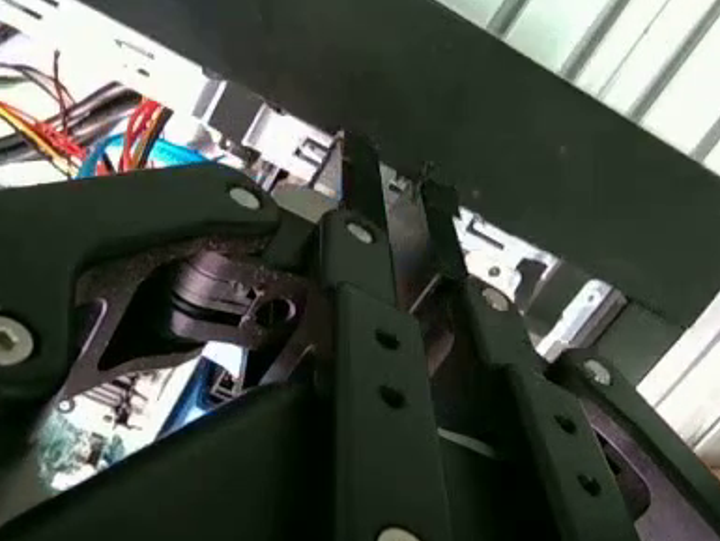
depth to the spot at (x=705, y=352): 41 cm
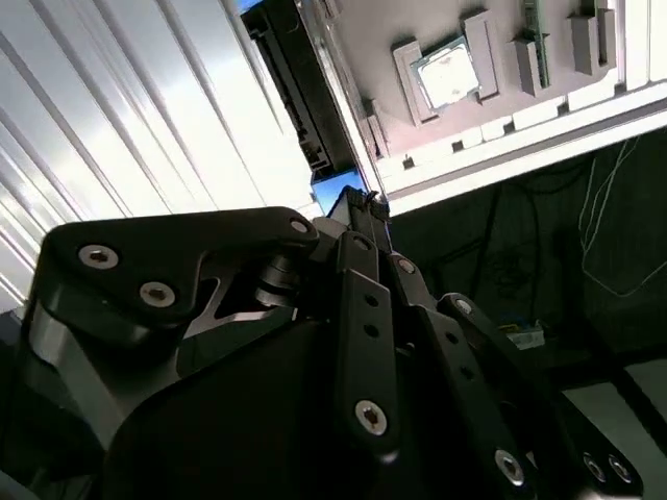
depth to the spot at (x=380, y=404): 7 cm
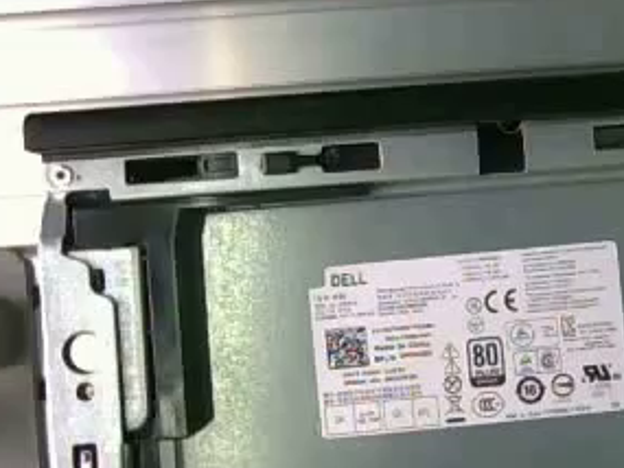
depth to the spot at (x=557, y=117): 20 cm
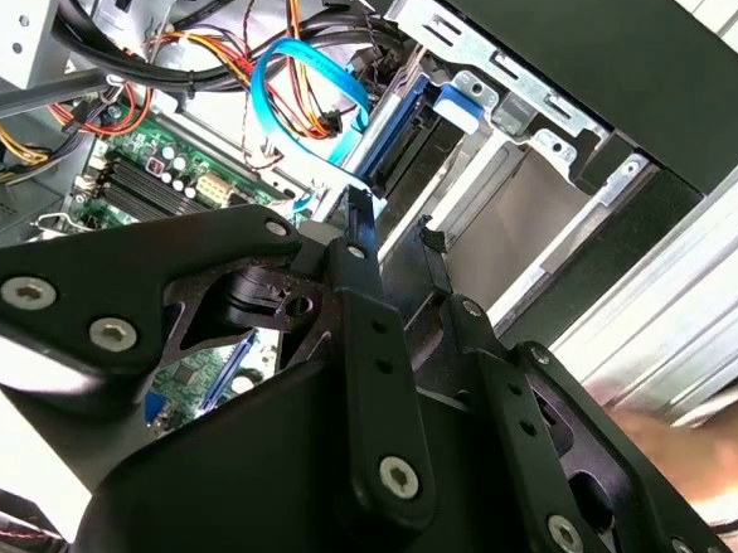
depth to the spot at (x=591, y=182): 17 cm
